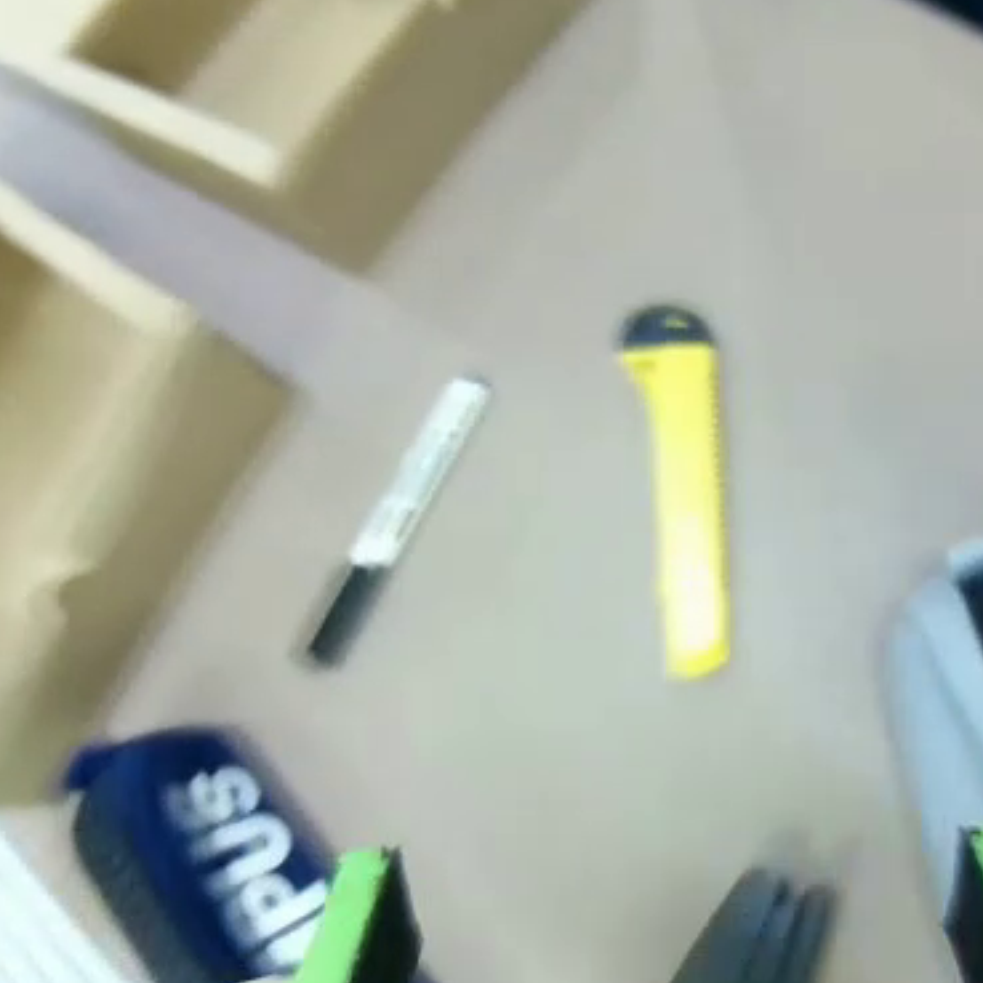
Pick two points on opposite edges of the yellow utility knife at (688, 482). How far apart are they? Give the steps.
True span ≈ 14.3 cm
Edge pixels: (662, 308), (716, 669)
Span in pixels = √((716 − 662)² + (669 − 308)²) = 365 px
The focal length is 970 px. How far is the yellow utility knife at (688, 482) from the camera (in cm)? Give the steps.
Distance from the camera = focal length × true span / span in pixels = 970 × 14.3 / 365 = 38.0 cm
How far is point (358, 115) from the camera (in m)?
0.345
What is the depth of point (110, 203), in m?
0.454
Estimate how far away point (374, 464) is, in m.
0.402
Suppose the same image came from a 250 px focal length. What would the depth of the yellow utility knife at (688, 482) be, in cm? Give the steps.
Distance from the camera = focal length × true span / span in pixels = 250 × 14.3 / 365 = 9.8 cm
